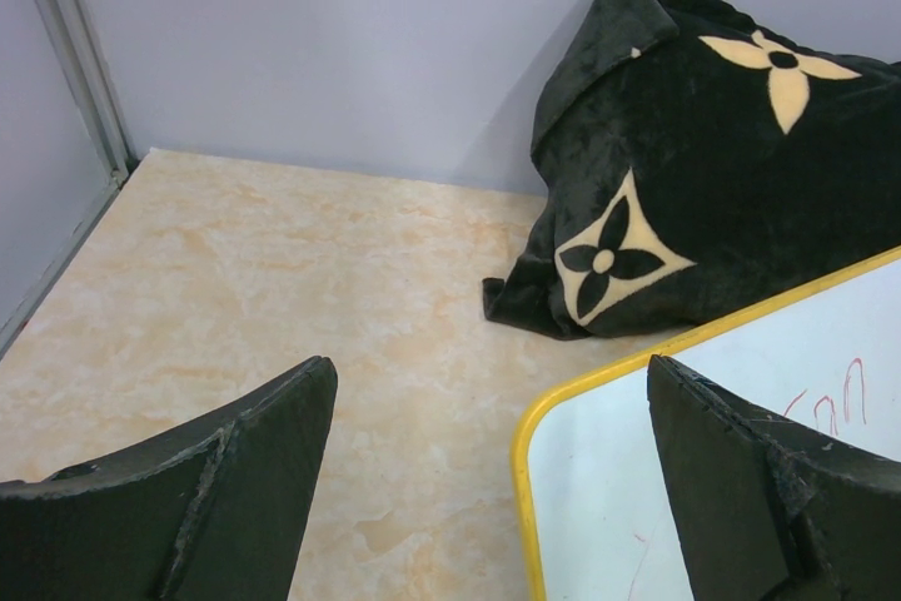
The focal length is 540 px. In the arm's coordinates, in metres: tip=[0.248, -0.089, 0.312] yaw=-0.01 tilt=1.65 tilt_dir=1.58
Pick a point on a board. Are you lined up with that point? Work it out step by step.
Board: pixel (819, 353)
Going straight down, the gripper lands: below the picture
Error right in the picture ≈ 0.206 m
Error up in the picture ≈ 0.105 m
Picture right, in the arm's axes = (cos(yaw), sin(yaw)) = (cos(-0.01), sin(-0.01)) = (1.000, -0.010)
Picture up, in the arm's axes = (-sin(yaw), cos(yaw)) = (0.010, 1.000)
Move = error right × picture right + error up × picture up = 0.206 × (1.000, -0.010) + 0.105 × (0.010, 1.000) = (0.207, 0.103) m
New position = tip + move = (0.248, -0.089) + (0.207, 0.103) = (0.455, 0.014) m
Distance to move = √(0.207² + 0.103²) = 0.231 m
Lined up (within 0.02 m)? 0.231 ≥ 0.02, so no
